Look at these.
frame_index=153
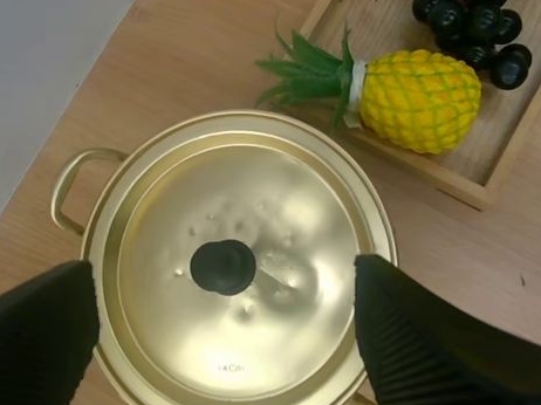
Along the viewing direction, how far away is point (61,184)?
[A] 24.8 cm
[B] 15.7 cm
A
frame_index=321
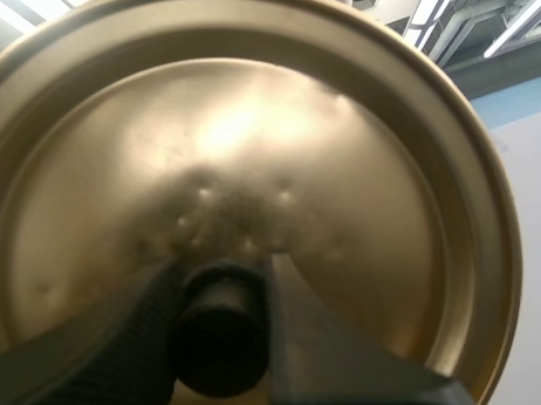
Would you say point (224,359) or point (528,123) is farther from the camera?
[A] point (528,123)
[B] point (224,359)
A
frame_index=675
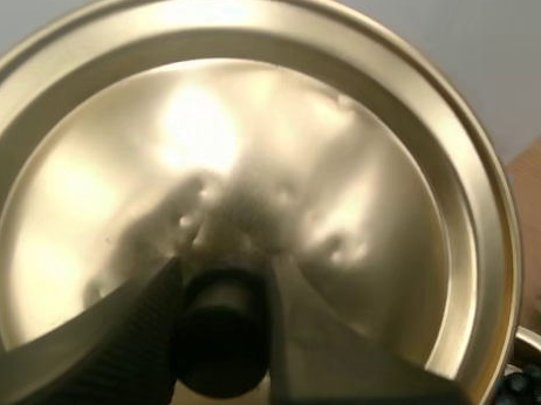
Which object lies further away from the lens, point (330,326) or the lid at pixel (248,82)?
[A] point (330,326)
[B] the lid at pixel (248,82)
B
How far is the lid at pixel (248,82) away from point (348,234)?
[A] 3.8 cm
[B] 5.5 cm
B
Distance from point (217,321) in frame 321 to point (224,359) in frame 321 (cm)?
1.0 cm.
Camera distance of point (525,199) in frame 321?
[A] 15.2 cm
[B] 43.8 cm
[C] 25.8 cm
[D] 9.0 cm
B
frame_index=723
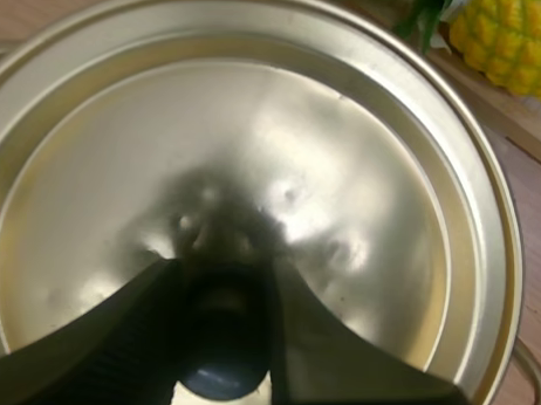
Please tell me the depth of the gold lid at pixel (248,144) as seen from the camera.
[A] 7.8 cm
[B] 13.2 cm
B
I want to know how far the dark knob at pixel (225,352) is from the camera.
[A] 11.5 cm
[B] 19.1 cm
A
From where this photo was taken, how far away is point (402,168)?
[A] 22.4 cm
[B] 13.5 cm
B
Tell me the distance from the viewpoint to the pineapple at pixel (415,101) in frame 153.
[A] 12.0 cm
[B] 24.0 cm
B
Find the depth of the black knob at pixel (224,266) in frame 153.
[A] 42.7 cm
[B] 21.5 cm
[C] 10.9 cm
B
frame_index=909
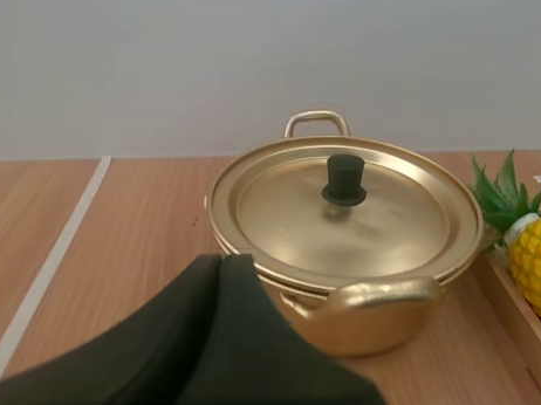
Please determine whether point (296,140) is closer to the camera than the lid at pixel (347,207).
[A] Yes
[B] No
B
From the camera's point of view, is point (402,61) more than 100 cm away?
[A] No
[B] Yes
A
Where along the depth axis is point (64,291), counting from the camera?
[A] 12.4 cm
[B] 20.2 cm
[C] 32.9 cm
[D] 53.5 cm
C
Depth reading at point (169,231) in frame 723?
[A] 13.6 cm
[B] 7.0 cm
A
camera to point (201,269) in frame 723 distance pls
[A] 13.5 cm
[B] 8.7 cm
A
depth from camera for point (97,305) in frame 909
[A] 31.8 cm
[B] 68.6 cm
A
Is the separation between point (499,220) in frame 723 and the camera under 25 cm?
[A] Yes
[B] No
A
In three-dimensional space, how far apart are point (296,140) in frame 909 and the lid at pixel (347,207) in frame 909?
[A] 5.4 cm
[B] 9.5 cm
B
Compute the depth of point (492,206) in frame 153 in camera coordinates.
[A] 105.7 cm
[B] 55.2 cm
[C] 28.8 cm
C
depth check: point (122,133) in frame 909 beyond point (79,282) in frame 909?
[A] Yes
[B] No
A
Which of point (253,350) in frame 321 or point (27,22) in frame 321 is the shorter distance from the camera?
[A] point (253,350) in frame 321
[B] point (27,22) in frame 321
A
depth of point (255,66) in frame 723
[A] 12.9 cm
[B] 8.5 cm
A
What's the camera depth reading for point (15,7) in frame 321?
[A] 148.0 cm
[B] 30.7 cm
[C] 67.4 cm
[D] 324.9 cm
A
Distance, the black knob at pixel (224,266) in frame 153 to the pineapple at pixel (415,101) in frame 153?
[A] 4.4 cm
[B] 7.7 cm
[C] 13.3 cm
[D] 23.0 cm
C
